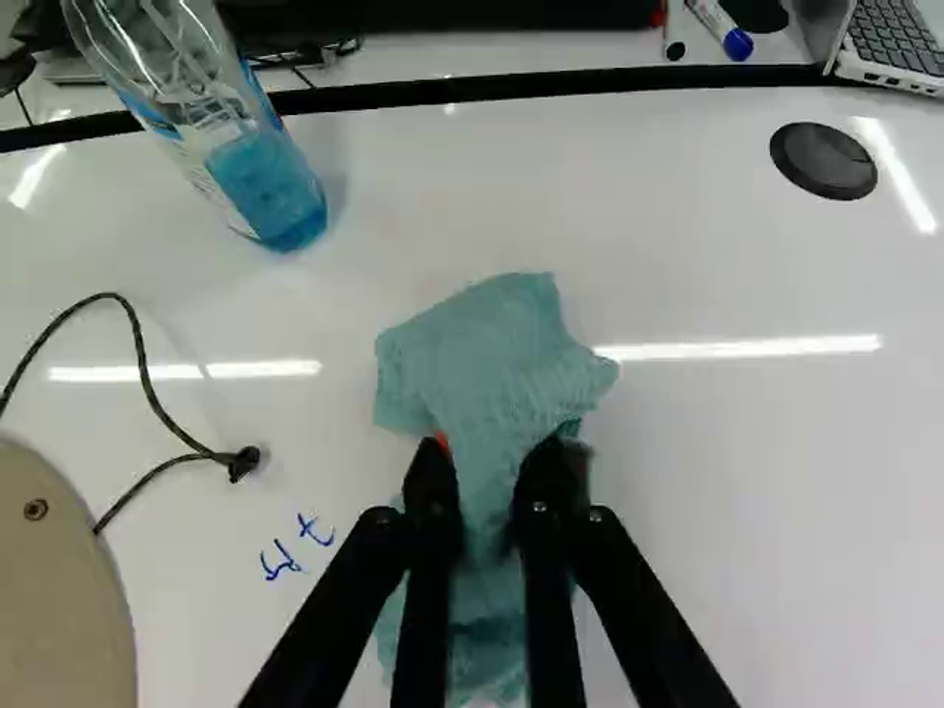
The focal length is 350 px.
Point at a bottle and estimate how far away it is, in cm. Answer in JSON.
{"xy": [275, 189], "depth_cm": 22.2}
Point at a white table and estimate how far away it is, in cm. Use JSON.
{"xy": [754, 518], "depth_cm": 19.4}
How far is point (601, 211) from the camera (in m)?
0.272
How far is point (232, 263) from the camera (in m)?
0.261
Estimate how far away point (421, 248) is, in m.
0.263
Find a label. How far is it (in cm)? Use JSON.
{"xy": [195, 164], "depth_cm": 19.2}
